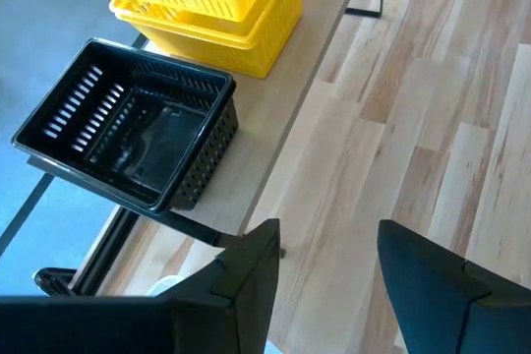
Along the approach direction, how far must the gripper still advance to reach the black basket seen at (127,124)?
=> That'd be 22.1 cm.
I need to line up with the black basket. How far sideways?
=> 19.1 cm left to line up with the black basket.
